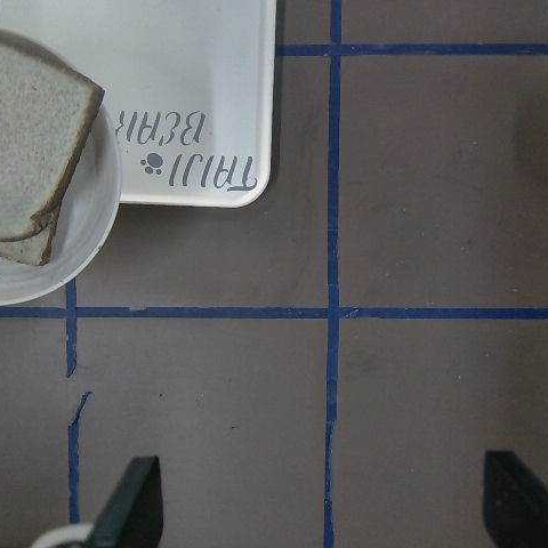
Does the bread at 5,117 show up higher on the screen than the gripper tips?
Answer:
yes
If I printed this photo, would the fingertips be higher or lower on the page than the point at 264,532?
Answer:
higher
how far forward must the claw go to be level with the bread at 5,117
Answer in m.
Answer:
0.185
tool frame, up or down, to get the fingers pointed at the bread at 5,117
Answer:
up
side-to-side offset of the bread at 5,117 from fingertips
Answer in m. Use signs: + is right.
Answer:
-0.183
